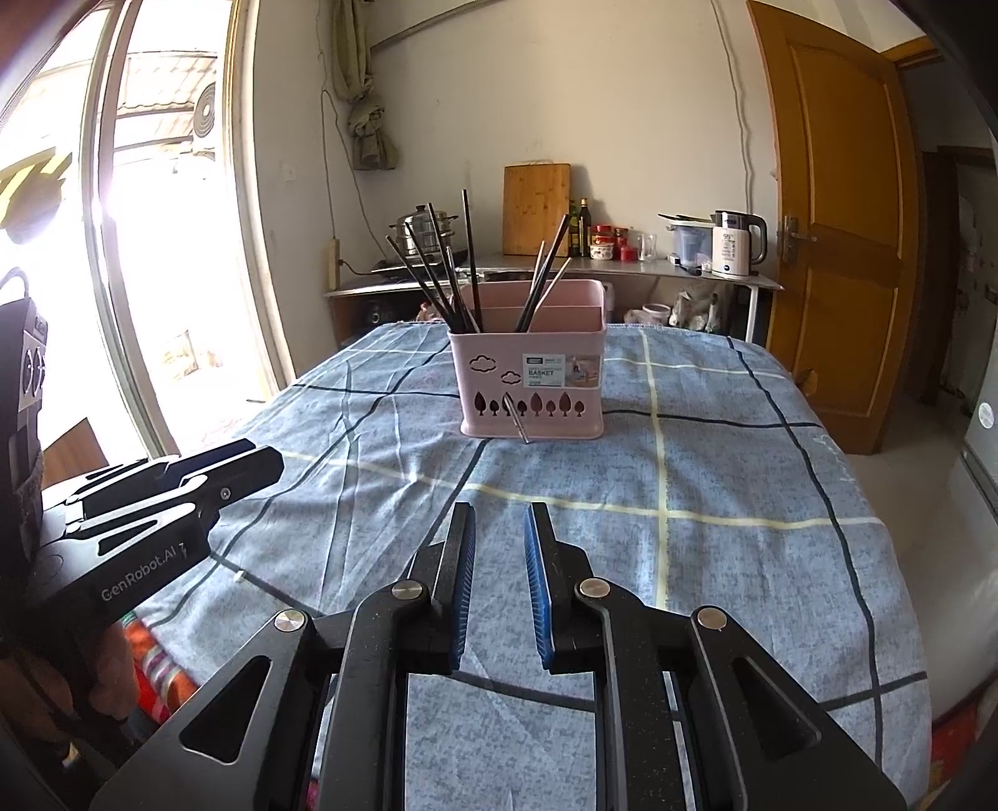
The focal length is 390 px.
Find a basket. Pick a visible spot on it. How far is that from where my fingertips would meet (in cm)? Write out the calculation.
Where the fingertips would meet: pixel (500, 525), depth ~ 12.9 cm
Basket: pixel (531, 381), depth ~ 35.8 cm
Ahead = object depth - fingertip depth = 35.8 - 12.9 = 22.9 cm
Right of the fingertips ~ 3.1 cm
Down from the fingertips ~ -7.2 cm
Total distance = sqrt(ahead**2 + right**2 + down**2) = sqrt(22.9**2 + 3.1**2 + (-7.2)**2) = 24.2 cm
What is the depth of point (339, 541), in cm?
27.4
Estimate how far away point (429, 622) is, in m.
0.072
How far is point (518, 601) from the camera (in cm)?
22.2
